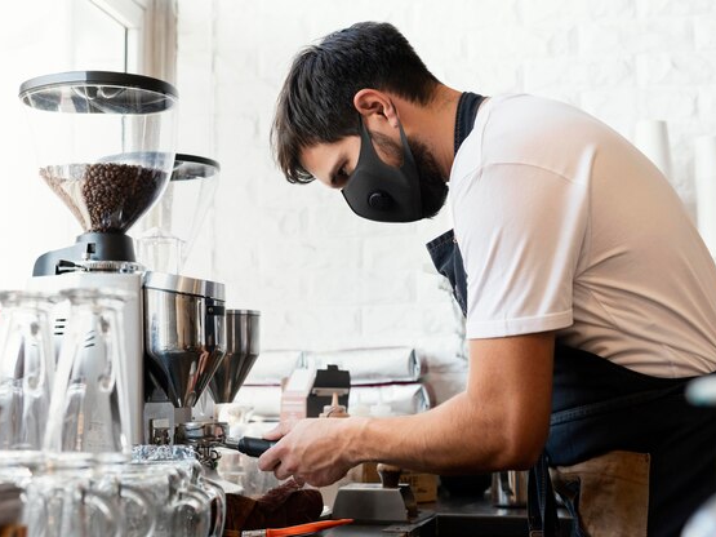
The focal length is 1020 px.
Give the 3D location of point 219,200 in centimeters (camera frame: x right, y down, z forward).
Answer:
(-46, -23, 339)

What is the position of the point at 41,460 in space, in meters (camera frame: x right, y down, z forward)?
(-0.29, 0.18, 0.95)

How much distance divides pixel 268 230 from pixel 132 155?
145 centimetres

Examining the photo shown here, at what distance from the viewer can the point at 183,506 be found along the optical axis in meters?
1.07

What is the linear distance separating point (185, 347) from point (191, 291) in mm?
97

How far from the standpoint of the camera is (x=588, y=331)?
1464 mm

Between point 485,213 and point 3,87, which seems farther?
point 3,87

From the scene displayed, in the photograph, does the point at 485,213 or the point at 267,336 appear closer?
the point at 485,213

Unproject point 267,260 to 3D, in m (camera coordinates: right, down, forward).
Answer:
(-0.30, -0.03, 3.34)

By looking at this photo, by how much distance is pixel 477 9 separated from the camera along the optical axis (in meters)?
3.24

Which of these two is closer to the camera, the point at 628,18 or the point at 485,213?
the point at 485,213

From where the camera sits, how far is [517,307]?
135 cm

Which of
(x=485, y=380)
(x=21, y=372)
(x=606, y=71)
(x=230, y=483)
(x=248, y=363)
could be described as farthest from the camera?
(x=606, y=71)

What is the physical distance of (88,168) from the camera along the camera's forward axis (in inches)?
70.5

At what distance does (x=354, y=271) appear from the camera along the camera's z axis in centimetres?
326

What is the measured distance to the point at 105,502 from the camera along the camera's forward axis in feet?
3.15

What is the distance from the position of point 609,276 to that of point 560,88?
1.82m

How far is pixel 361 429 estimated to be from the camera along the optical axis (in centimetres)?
156

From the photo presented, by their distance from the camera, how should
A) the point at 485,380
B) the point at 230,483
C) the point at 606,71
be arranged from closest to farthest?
the point at 485,380 → the point at 230,483 → the point at 606,71

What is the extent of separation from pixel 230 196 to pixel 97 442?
239 cm

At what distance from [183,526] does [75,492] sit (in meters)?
0.16

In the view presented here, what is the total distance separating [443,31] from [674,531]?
6.92 ft

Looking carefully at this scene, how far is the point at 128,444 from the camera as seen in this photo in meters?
1.07
